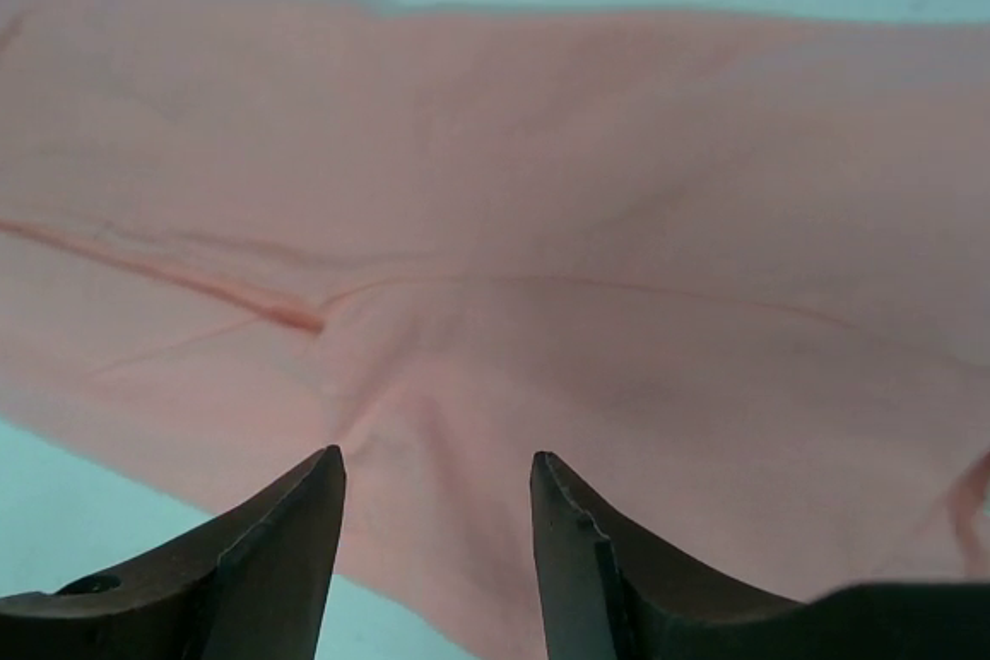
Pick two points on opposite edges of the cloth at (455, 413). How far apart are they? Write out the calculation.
Physical size: about 23.0 cm
Edge pixels: (444, 631), (477, 15)
Apparent size = sqrt((477 - 444)^2 + (631 - 15)^2) = 617 px
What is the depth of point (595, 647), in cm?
7.9
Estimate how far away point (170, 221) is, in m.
0.291
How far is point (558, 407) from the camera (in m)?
0.235
